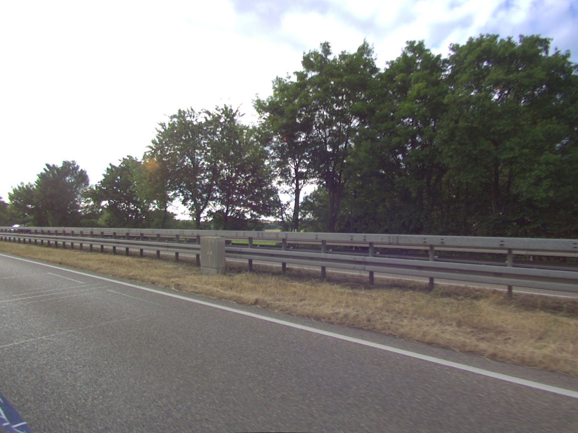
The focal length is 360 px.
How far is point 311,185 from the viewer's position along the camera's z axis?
2720 cm

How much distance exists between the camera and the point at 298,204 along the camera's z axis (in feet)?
88.4

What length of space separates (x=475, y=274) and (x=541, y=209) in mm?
13798

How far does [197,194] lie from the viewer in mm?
28360

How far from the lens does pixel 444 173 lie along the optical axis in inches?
741

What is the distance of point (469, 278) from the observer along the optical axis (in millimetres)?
6591

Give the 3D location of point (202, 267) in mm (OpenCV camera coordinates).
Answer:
(-2611, 1496, 10716)

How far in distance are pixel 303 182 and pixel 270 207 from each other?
11.2 feet

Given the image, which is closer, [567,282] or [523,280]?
[567,282]

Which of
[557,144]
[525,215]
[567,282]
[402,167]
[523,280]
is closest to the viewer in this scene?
[567,282]

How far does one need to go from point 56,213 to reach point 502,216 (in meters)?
59.4

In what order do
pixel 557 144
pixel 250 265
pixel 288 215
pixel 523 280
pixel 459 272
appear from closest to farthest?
1. pixel 523 280
2. pixel 459 272
3. pixel 250 265
4. pixel 557 144
5. pixel 288 215

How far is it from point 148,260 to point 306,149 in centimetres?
1114

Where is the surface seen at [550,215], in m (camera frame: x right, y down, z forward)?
(11.77, -0.06, 16.69)

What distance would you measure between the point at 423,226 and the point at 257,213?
17.6 meters

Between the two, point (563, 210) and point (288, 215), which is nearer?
point (563, 210)

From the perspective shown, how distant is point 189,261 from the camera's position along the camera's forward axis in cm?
1346

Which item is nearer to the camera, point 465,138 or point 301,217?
point 465,138

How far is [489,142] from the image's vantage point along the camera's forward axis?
619 inches

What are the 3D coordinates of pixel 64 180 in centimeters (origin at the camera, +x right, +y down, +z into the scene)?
(-3364, -532, 5276)

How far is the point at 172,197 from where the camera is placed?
117ft

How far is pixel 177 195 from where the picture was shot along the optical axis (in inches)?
1415

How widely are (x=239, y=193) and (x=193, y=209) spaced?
4849 millimetres
